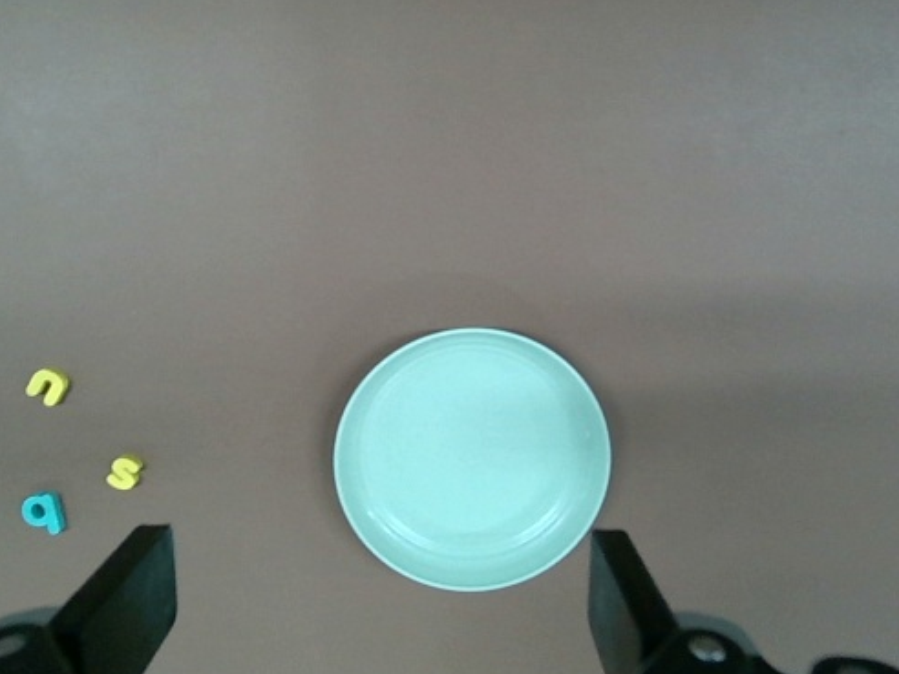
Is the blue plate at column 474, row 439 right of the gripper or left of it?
Right.
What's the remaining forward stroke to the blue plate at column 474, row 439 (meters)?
0.354 meters.
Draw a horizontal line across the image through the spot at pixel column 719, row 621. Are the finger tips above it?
Yes.
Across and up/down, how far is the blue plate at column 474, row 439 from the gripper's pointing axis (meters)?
Right by 0.043 meters, then down by 0.094 meters.
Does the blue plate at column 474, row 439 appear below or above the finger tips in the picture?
Above.
